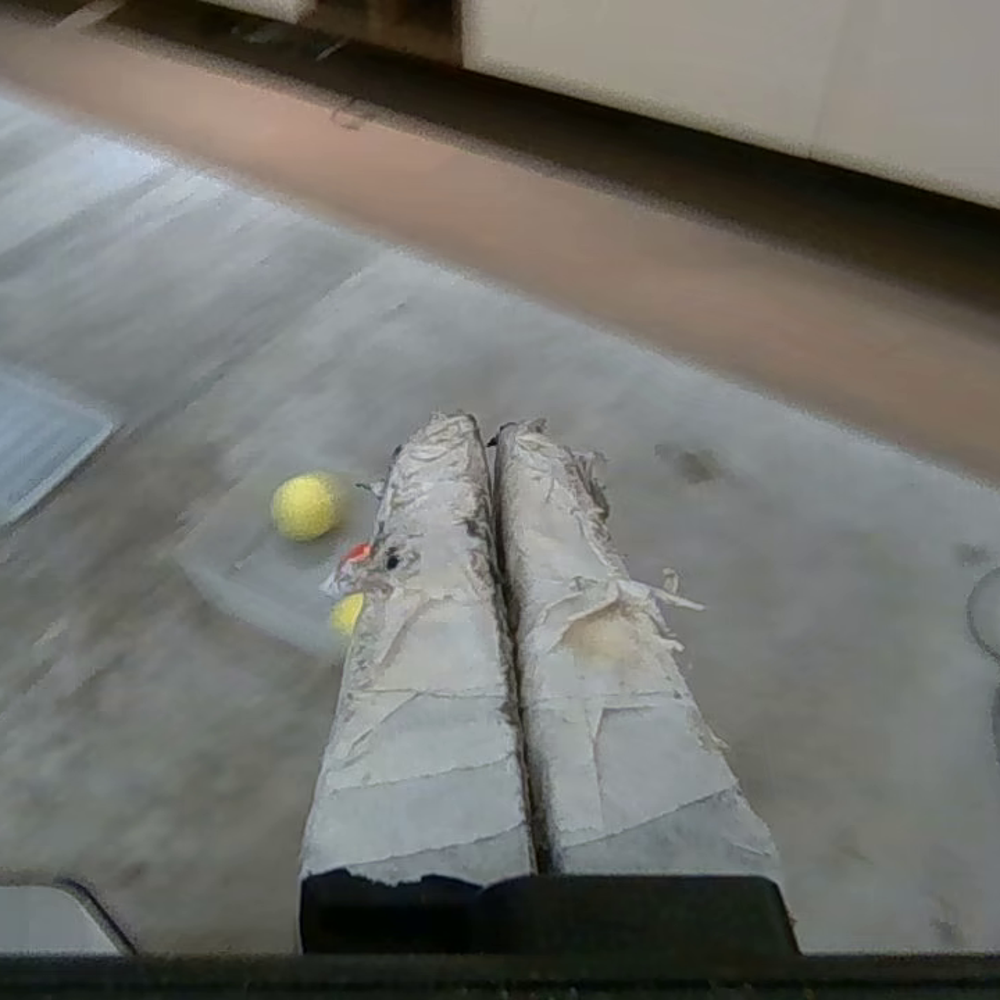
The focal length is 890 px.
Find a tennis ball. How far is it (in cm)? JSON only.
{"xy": [311, 497], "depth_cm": 90.9}
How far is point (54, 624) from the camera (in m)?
0.893
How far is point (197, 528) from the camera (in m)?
0.967
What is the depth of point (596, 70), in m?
1.332
